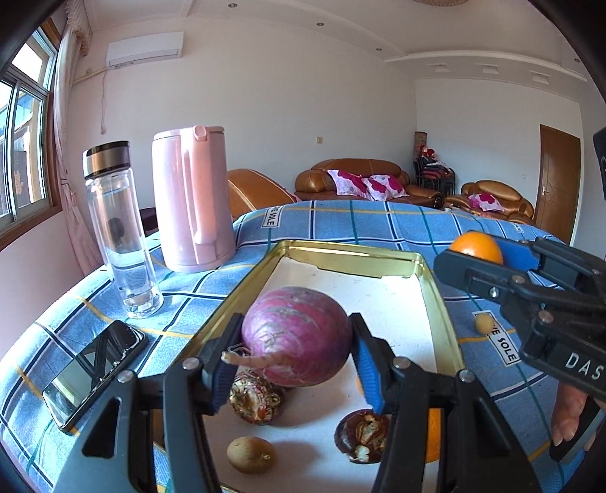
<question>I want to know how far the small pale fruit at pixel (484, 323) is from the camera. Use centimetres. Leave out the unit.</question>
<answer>18.9</answer>
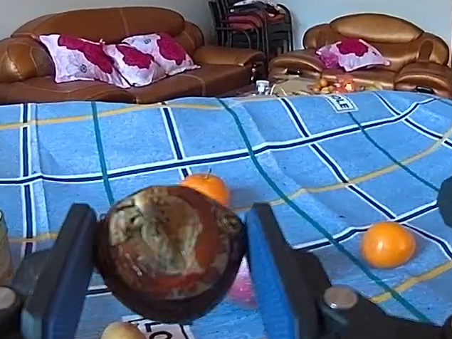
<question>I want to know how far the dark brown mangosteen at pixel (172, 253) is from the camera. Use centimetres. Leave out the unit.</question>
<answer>10.5</answer>
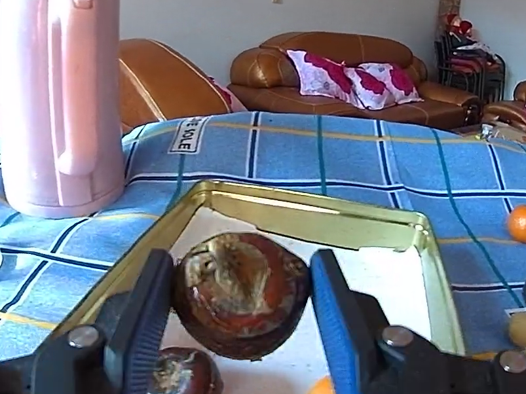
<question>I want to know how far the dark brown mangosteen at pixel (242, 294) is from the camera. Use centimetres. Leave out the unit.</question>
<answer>10.5</answer>
